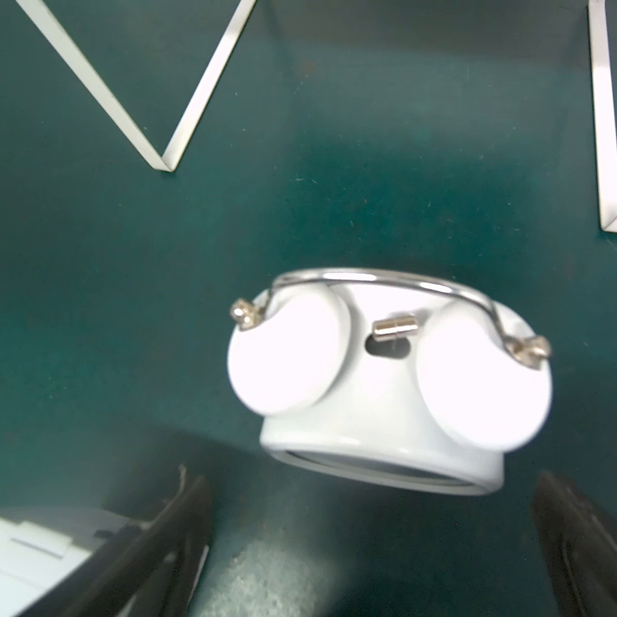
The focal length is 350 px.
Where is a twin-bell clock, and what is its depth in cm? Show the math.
Location: (373, 405)
Endpoints: (227, 353), (551, 403)
Size in pixels = √((551 − 227)² + (403 − 353)²) = 328 px
Real size ≈ 8.4 cm
Distance from the camera = focal length × real size / size in pixels = 350 × 8.4 / 328 = 9.0 cm
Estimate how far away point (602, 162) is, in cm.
22.0
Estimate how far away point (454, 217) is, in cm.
21.4
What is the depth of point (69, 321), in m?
0.20
